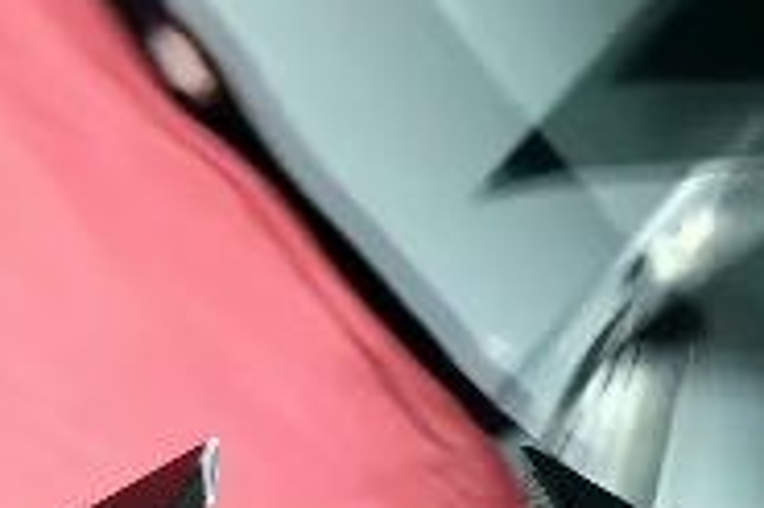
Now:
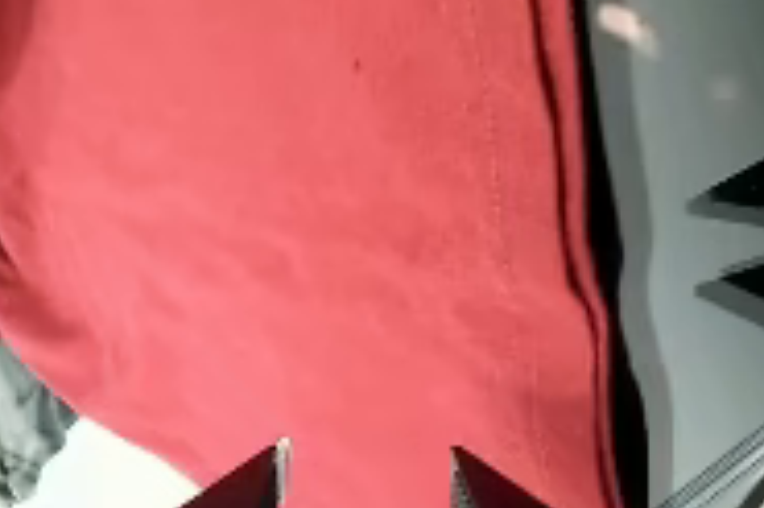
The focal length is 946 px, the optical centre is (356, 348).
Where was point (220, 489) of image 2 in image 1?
on the gripper
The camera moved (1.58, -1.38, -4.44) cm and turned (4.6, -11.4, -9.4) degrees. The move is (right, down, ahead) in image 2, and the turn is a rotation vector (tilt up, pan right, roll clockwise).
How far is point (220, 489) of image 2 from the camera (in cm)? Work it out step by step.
Same point in image 1: it moves with the camera, so can't triangulate
Depth by eye ~ 17.3 cm
